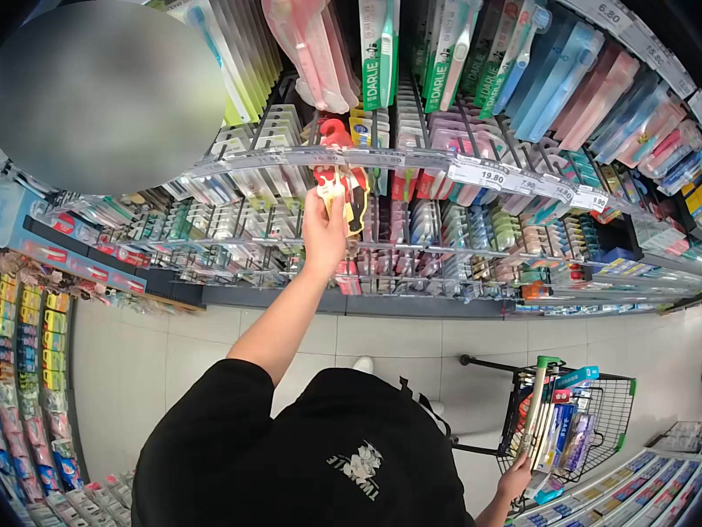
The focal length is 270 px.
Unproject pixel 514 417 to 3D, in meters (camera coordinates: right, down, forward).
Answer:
(0.715, 0.668, 0.872)

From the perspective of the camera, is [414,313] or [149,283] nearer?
[149,283]

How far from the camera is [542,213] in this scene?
1.589ft

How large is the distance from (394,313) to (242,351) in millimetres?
1168

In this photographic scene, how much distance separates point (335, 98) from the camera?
0.302 metres

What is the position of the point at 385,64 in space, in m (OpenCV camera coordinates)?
(0.037, -0.217, 0.231)

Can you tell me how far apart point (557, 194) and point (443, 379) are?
135.0 cm

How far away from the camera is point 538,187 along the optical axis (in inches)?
11.99

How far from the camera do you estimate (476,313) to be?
141.3 cm

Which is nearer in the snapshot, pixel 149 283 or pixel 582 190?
pixel 582 190

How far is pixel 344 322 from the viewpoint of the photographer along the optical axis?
152.4 cm

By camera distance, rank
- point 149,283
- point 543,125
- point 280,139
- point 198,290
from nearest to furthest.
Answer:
point 543,125 → point 280,139 → point 149,283 → point 198,290

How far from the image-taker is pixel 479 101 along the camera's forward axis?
29.8 cm

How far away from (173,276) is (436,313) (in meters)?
1.456

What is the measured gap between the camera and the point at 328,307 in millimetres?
1407

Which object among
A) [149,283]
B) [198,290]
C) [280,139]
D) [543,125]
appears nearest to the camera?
[543,125]

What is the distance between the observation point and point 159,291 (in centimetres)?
114.2

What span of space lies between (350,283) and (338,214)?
601 mm

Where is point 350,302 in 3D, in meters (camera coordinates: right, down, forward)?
(-0.004, 0.208, 1.422)

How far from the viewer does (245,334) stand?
39.4cm

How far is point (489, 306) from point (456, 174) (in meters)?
1.295

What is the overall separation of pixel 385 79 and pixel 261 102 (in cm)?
17.6

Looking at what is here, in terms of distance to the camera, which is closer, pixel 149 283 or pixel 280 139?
pixel 280 139
